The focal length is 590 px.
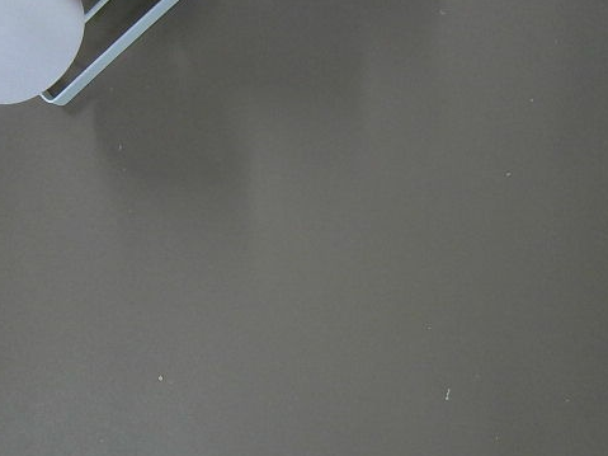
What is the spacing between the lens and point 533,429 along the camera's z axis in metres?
0.377

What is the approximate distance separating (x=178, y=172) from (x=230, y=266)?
0.070 m

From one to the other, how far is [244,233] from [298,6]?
0.149m

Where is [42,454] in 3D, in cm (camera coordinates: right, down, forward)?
(-17.6, 15.2, 40.9)

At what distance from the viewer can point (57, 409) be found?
1.333ft

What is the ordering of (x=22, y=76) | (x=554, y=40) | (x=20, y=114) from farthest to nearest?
(x=20, y=114) > (x=554, y=40) > (x=22, y=76)

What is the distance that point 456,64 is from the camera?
368 millimetres

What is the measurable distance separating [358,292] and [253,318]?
7.1 cm

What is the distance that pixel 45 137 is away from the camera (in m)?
0.396

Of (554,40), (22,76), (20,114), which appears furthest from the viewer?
(20,114)

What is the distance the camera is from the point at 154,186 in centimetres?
39.1

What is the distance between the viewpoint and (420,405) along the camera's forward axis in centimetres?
38.3

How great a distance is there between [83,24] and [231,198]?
0.448 ft

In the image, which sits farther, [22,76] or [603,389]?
[603,389]

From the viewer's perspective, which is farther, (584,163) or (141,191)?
(141,191)

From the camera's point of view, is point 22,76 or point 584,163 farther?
point 584,163

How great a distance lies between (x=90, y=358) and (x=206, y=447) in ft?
0.318

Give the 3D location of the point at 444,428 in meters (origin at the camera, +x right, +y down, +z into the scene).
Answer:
(0.091, 0.130, 0.383)

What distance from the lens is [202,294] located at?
39.2 centimetres

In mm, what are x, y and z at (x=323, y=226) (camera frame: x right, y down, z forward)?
(12, -1, 382)

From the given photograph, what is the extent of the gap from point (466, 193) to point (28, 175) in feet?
0.942

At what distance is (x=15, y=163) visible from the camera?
39.9 cm

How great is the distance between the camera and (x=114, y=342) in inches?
15.75
